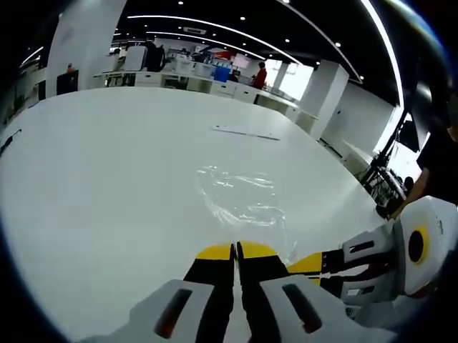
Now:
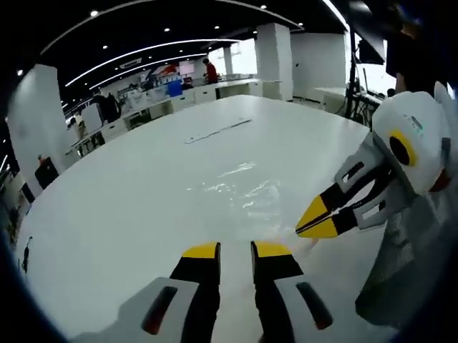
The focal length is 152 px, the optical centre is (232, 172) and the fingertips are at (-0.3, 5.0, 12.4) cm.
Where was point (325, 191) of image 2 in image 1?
[328, 252]
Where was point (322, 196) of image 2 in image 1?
[323, 255]
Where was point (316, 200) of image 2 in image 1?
[316, 255]
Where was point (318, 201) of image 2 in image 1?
[316, 257]
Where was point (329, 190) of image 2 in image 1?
[332, 253]
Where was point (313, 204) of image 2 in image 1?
[310, 257]
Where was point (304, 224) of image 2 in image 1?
[294, 272]
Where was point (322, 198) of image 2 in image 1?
[322, 256]
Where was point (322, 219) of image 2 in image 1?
[312, 275]
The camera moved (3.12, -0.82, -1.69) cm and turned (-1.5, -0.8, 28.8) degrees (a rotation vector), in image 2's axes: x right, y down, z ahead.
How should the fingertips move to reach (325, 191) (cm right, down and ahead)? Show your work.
In image 1: (328, 252)
Lens distortion: too large to triangulate
Depth ~ 13.3 cm
Right of the camera ~ 9.5 cm
Down from the camera ~ 2.0 cm
From the fingertips = (right, down, depth) - fingertips = (9.5, 2.0, 13.3) - (-0.3, 5.0, 12.4) = (9.8, -3.0, 0.9) cm
If I closed now, would that point be between the fingertips? no
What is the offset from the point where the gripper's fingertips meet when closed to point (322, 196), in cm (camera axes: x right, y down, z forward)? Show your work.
In image 1: (323, 255)
Lens distortion: too large to triangulate
Depth ~ 13.4 cm
Right of the camera ~ 9.1 cm
Down from the camera ~ 2.5 cm
From the fingertips = (right, down, depth) - fingertips = (9.1, 2.5, 13.4) - (-0.3, 5.0, 12.4) = (9.4, -2.5, 1.0) cm
If I closed now, would that point be between the fingertips? no
